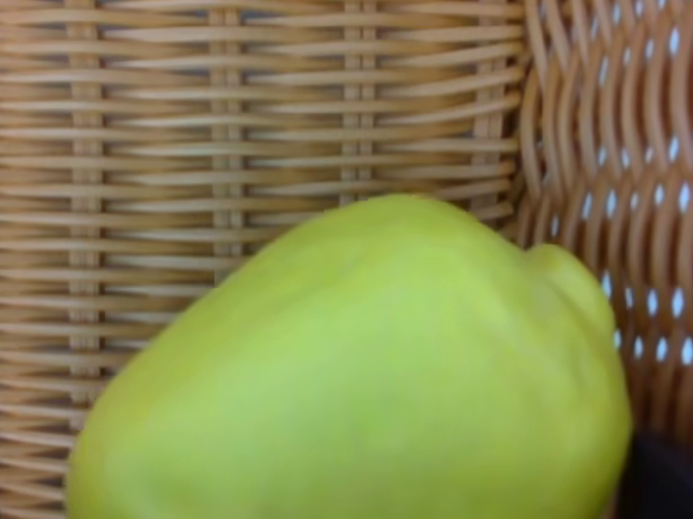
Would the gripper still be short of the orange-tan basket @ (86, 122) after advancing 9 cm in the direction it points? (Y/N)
N.
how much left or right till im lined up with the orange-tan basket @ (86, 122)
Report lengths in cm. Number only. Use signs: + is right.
-4.0
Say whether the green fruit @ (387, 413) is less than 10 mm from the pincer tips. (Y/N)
N.
